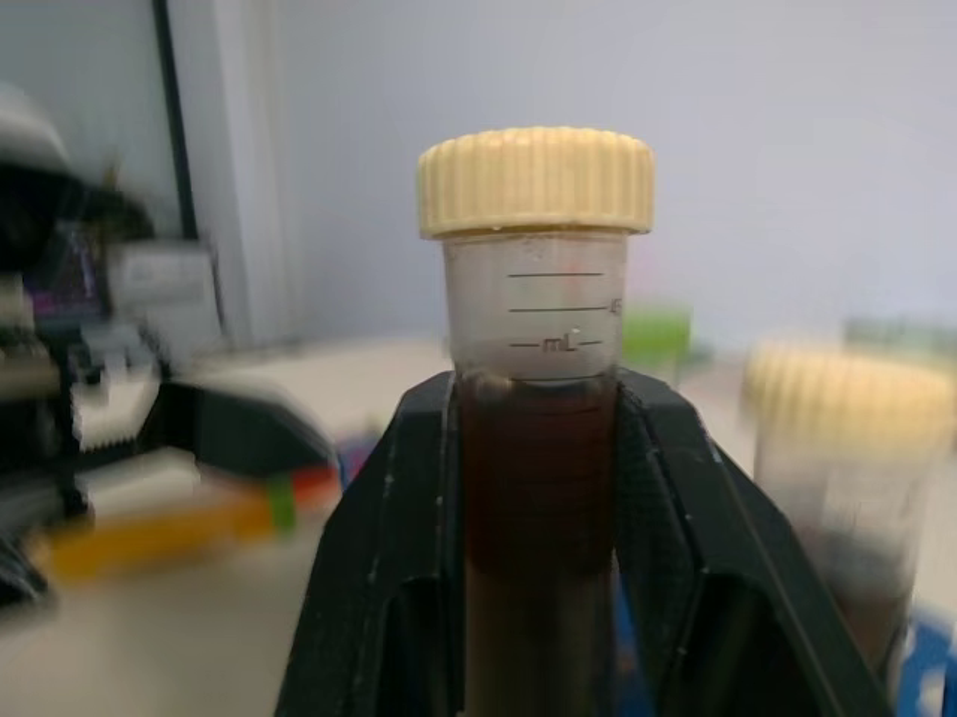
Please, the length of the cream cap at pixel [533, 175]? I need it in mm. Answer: about 31 mm
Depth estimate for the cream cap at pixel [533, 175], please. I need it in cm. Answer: about 6.9 cm
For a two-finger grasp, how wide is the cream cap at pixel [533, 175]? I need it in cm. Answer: about 1.1 cm
